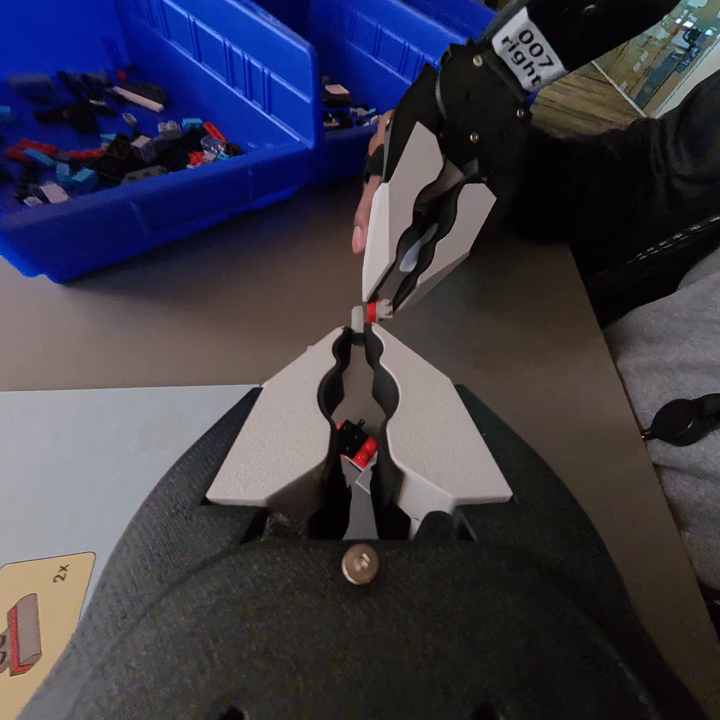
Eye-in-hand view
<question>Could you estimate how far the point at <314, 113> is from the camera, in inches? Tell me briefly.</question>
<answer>Seen from the camera, the point at <314, 113> lies at a depth of 8.8 in.</answer>
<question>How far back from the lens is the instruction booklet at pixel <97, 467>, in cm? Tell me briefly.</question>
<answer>In camera coordinates, the instruction booklet at pixel <97, 467> has a depth of 14.3 cm.</answer>
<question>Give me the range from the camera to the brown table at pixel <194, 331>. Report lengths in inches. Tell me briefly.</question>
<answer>In camera coordinates, the brown table at pixel <194, 331> has a depth of 7.6 in.</answer>
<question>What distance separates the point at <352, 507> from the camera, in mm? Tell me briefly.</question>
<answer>The distance between the lens and the point at <352, 507> is 158 mm.</answer>
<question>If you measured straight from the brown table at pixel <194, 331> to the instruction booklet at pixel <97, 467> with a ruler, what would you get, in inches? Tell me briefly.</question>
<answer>The brown table at pixel <194, 331> and the instruction booklet at pixel <97, 467> are 3.4 in apart.</answer>
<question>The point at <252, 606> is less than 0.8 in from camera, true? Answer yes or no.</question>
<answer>No</answer>
